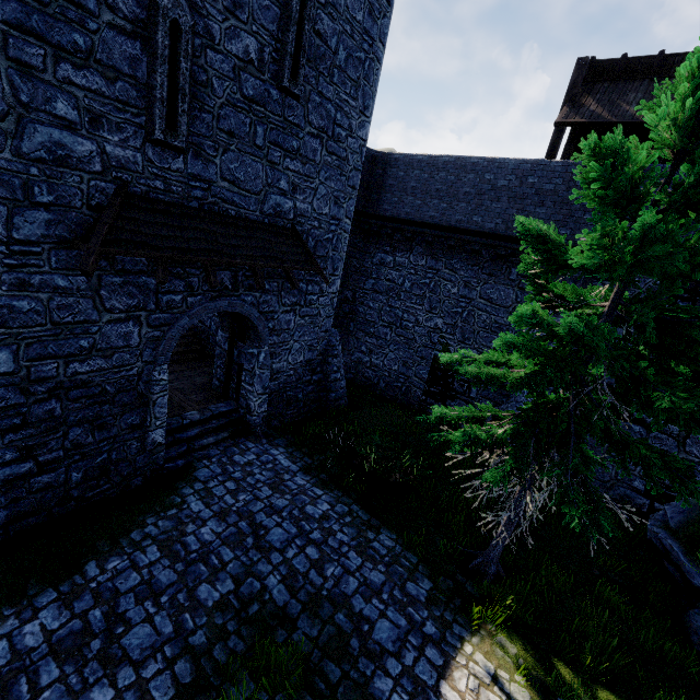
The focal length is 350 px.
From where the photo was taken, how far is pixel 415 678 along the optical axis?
5512 millimetres

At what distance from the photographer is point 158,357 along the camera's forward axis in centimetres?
803

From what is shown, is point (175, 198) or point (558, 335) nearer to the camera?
point (558, 335)

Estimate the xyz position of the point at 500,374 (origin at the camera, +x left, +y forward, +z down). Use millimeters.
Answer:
(-2476, 5762, 405)

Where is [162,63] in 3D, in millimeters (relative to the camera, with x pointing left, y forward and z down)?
(3324, 6203, -5069)

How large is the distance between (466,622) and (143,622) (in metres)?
5.60

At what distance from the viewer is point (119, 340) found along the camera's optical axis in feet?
24.0

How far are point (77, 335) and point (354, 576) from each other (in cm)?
716

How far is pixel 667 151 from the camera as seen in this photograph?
5293 mm

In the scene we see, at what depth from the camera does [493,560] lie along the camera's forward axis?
745 centimetres

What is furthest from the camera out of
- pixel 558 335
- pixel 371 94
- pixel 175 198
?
pixel 371 94

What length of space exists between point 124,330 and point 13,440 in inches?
103

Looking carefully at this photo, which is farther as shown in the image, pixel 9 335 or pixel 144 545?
pixel 144 545

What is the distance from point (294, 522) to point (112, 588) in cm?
344

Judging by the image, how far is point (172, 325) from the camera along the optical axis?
809cm

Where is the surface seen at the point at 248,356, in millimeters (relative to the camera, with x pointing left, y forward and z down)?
(3157, 10922, 188)

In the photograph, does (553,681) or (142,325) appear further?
(142,325)

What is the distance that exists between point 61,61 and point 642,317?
31.2ft

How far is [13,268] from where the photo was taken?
5.65 m

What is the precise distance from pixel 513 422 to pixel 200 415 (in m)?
8.55

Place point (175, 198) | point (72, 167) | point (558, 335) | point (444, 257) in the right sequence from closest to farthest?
point (558, 335) < point (72, 167) < point (175, 198) < point (444, 257)

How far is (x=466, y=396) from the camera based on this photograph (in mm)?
14945

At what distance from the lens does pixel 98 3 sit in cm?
542
